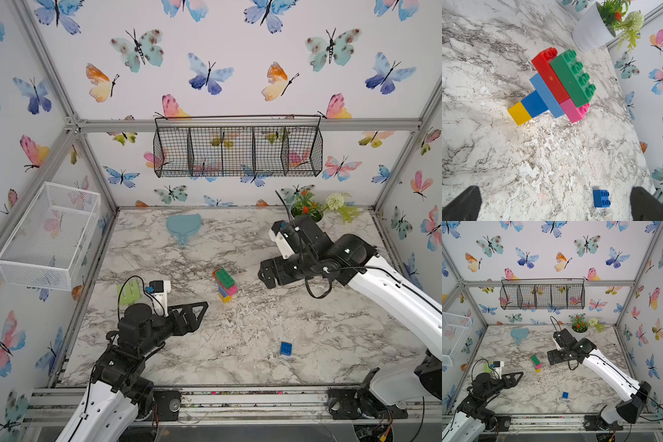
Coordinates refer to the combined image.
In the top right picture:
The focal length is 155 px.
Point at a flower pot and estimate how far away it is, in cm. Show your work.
Pixel: (589, 31)
Opposite edges: (572, 37), (603, 21)
Apparent span = sqrt((603 - 572)**2 + (37 - 21)**2) = 35 px
Actual span ~ 10.9 cm
Distance = focal length * actual span / apparent span = 155 * 10.9 / 35 = 48.3 cm
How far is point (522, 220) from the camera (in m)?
0.218
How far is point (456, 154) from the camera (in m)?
0.188
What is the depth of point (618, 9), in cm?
48.3
